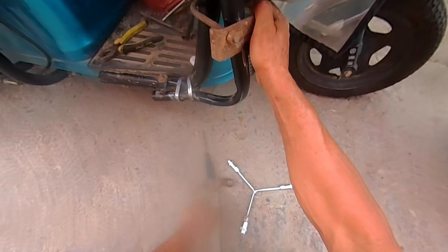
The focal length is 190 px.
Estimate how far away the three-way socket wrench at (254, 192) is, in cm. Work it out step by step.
Edge pixels: (228, 160), (244, 234)
Real size parallel to the image plane: about 25.0 cm
Apparent size = sqrt((244 - 228)^2 + (234 - 160)^2) = 76 px
Depth = focal length * real size / apparent size = 190 * 25.0 / 76 = 62.5 cm
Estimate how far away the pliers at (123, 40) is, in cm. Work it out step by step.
Edge pixels: (101, 59), (159, 35)
Real size parallel to the image plane: about 18.9 cm
Apparent size = sqrt((159 - 101)^2 + (59 - 35)^2) = 63 px
Depth = focal length * real size / apparent size = 190 * 18.9 / 63 = 57.0 cm
